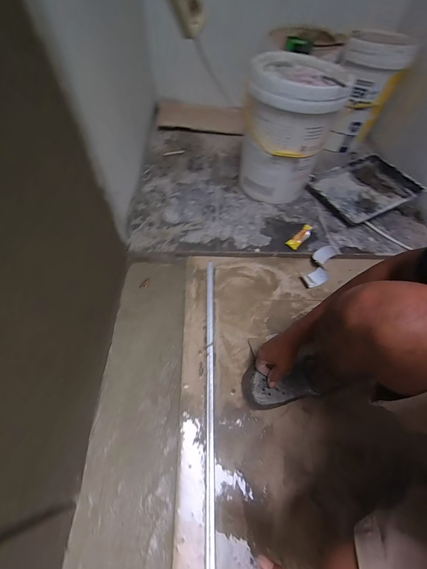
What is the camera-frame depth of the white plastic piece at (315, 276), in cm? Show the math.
Edges: (305, 284), (326, 271)
Actual span parallel to the image plane ≈ 8.1 cm
Span in pixels = √((326 − 305)² + (284 − 271)²) = 25 px
Focal length ≈ 250 px
Depth = focal length × actual span / span in pixels = 250 × 8.1 / 25 = 81.0 cm
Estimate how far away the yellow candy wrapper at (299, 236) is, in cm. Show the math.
Edges: (289, 248), (311, 226)
Actual span parallel to the image plane ≈ 11.0 cm
Span in pixels = √((311 − 289)² + (248 − 226)²) = 31 px
Depth = focal length × actual span / span in pixels = 250 × 11.0 / 31 = 88.7 cm
